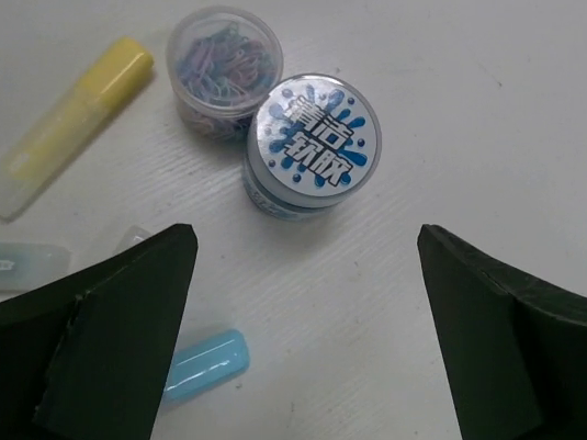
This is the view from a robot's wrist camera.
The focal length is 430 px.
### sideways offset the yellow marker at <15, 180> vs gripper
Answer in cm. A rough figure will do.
Left by 16 cm

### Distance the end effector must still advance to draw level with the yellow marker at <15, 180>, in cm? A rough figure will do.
About 6 cm

